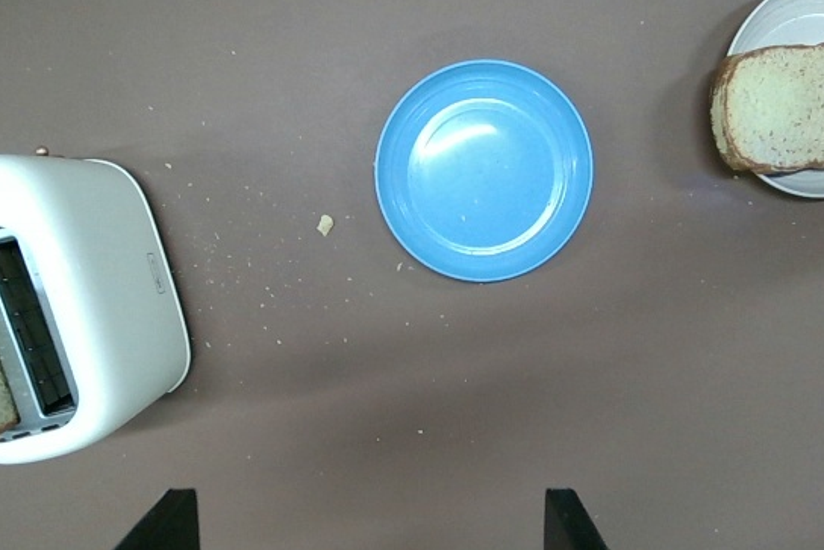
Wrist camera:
| the toaster @ 90,258 lateral offset from jaws | Left: 22.4 cm |
| gripper-frame up/down to the toaster @ 90,258 | Up: 5.4 cm |
| the toaster @ 90,258 distance along gripper axis | 26.7 cm |
